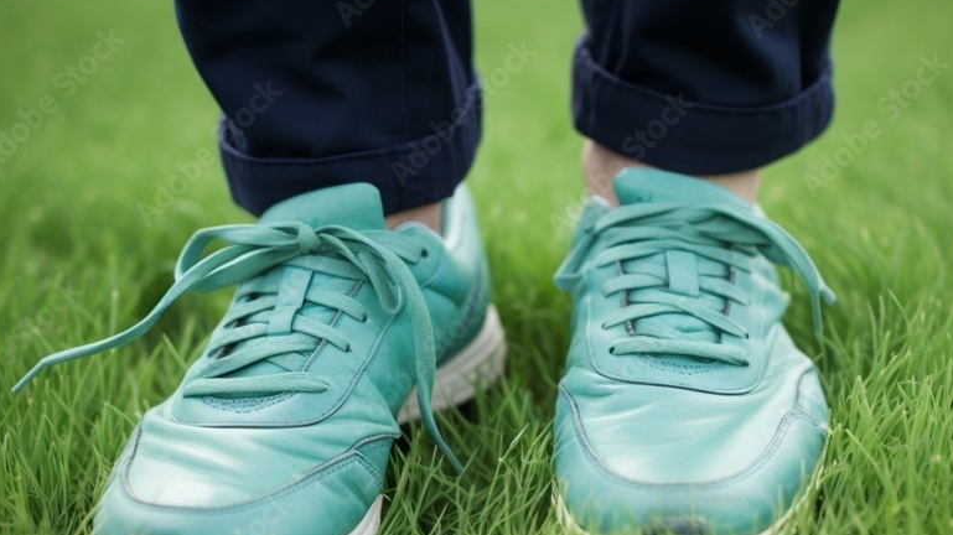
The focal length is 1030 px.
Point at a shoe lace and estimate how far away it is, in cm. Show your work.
Pixel: (283, 307)
Edge pixels: (11, 389), (420, 300)
Span in the image = √((420 - 11)² + (389 - 300)²) = 419 px
Actual span ≈ 16.1 cm
Distance = focal length · actual span / span in the image = 1030 · 16.1 / 419 = 39.6 cm
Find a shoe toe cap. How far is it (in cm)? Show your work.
Pixel: (239, 518)
Edge pixels: (96, 520), (373, 500)
Span in the image = √((373 - 96)² + (520 - 500)²) = 278 px
Actual span ≈ 9.0 cm
Distance = focal length · actual span / span in the image = 1030 · 9.0 / 278 = 33.3 cm
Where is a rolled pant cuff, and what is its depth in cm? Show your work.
Pixel: (693, 124)
Edge pixels: (574, 112), (822, 131)
Span in the image = √((822 - 574)² + (131 - 112)²) = 249 px
Actual span ≈ 10.6 cm
Distance = focal length · actual span / span in the image = 1030 · 10.6 / 249 = 43.8 cm
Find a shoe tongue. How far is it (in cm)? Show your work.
Pixel: (300, 280)
Edge pixels: (236, 401), (357, 183)
Span in the image = √((357 - 236)² + (401 - 183)²) = 249 px
Actual span ≈ 9.7 cm
Distance = focal length · actual span / span in the image = 1030 · 9.7 / 249 = 40.1 cm
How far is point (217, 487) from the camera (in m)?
0.336
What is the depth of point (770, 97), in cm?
43.0
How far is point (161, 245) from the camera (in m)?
0.601
